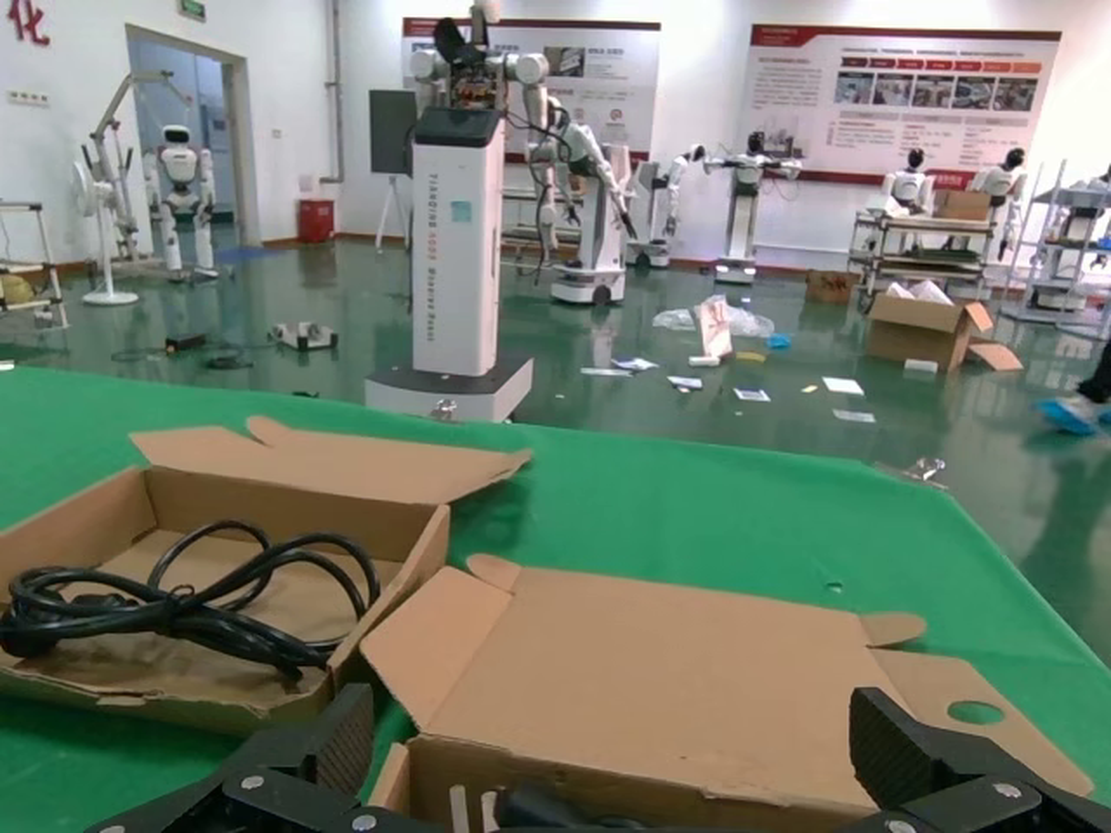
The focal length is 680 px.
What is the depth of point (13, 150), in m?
4.555
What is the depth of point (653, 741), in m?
0.304
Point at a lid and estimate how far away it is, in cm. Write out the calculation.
Location: (334, 464)
Edge pixels: (133, 434), (496, 481)
Apparent size = √((496 - 133)² + (481 - 434)²) = 366 px
Physical size ≈ 31.3 cm
Distance = focal length · physical size / apparent size = 680 · 31.3 / 366 = 58.2 cm
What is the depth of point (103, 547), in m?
0.484
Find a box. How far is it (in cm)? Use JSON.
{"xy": [379, 493], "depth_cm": 51.8}
